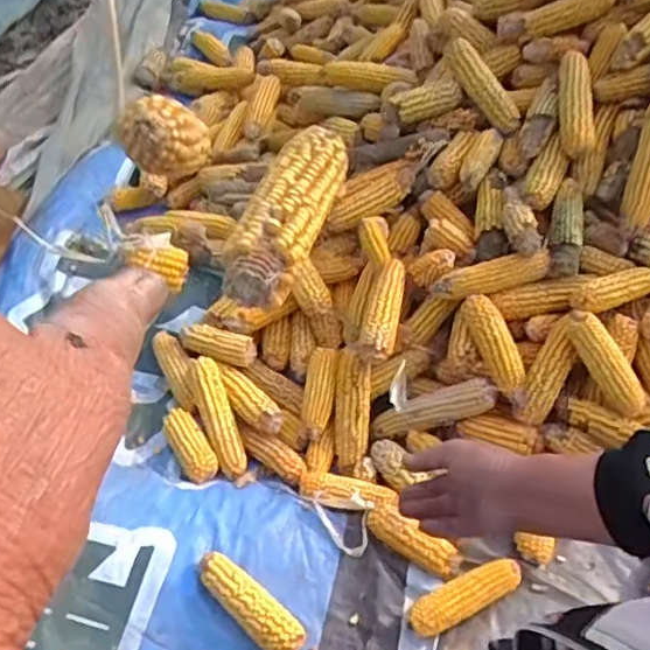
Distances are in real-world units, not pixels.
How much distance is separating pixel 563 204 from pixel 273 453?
23.41 inches

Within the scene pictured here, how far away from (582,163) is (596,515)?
740 mm

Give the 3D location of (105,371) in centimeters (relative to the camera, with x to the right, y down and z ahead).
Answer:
(-4.6, 1.0, 14.3)

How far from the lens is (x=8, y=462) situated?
0.376 feet

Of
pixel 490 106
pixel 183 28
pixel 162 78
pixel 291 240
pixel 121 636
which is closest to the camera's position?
pixel 291 240

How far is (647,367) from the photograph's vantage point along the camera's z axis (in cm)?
101.1

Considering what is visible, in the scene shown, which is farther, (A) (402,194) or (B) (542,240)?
(A) (402,194)

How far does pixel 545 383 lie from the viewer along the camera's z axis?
3.277 ft

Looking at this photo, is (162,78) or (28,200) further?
(162,78)

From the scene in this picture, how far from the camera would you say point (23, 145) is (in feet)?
4.434

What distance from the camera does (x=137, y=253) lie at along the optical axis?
62.2 cm

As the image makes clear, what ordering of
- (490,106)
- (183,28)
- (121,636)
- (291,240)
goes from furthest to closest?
1. (183,28)
2. (490,106)
3. (121,636)
4. (291,240)

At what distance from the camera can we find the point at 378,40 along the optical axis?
1.288 m

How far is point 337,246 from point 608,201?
44.5cm

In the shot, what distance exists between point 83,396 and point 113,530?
83.0 cm

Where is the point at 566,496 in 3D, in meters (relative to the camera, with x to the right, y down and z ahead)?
(0.191, 0.135, 0.538)

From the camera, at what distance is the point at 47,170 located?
1274 mm

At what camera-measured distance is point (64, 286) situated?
118.0 cm

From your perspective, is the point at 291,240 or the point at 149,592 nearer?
the point at 291,240

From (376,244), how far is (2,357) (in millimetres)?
980

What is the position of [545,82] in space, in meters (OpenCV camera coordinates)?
(0.376, -0.414, 1.169)

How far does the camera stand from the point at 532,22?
3.784 ft

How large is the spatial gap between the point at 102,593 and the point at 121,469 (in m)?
0.201
